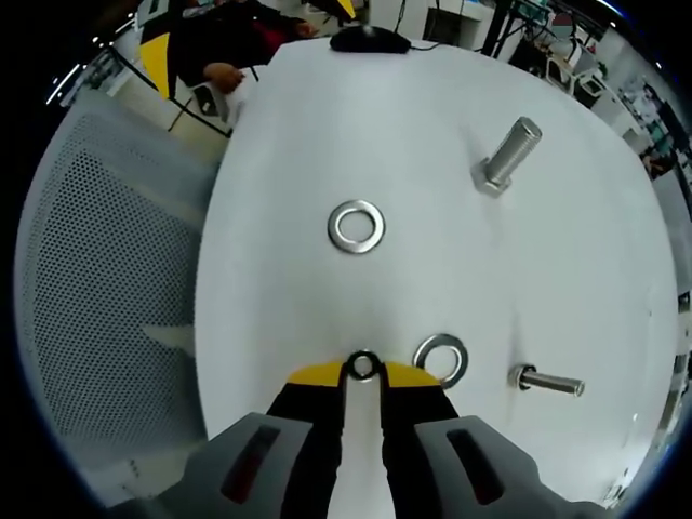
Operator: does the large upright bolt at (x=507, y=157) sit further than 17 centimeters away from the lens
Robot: Nope.
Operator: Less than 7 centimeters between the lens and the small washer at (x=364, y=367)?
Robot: Nope.
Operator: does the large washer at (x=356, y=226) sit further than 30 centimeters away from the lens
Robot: Nope.
